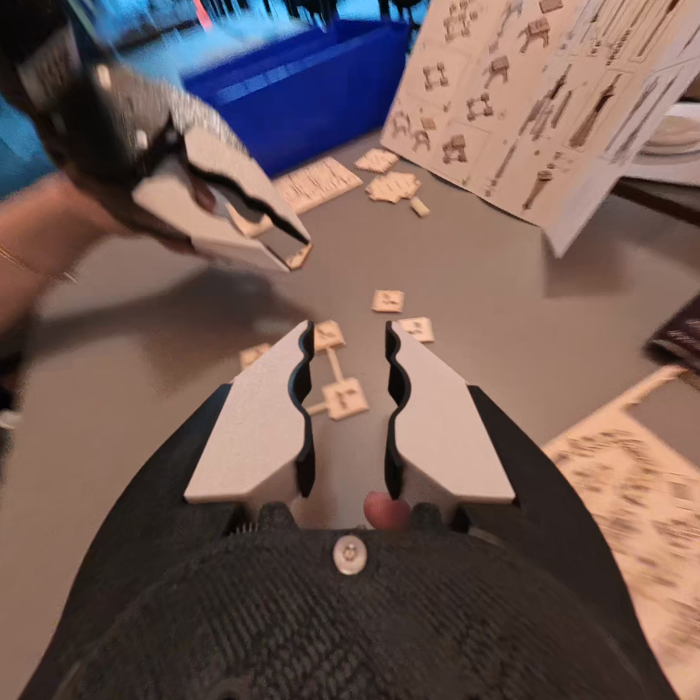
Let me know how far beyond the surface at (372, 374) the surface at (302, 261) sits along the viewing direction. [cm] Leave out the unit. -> 8.6
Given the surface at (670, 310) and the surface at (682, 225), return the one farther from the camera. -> surface at (682, 225)
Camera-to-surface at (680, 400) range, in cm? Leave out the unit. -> 17.0
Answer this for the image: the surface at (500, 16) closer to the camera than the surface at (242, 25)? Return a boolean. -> True
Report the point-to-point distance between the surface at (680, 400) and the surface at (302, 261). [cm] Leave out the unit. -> 30.2
